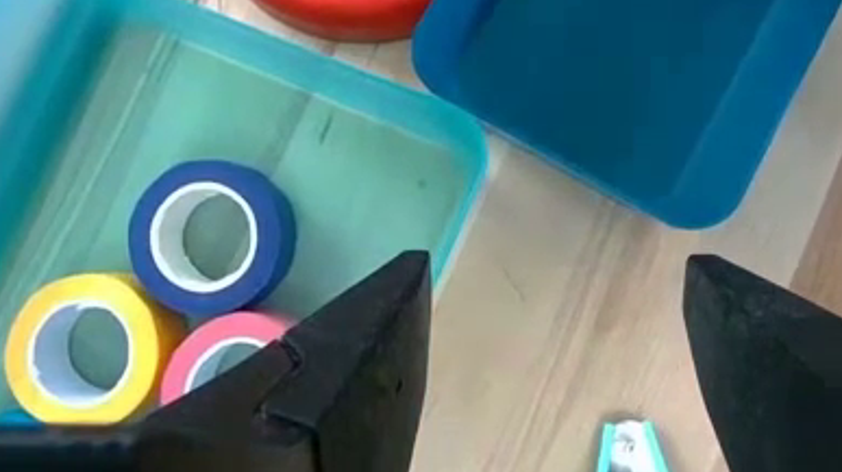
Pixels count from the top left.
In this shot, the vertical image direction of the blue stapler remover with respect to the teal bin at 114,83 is down.
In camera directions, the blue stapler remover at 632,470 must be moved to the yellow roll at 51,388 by 23.1cm left, 3.7cm up and 1.2cm back.
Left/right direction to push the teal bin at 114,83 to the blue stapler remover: right.
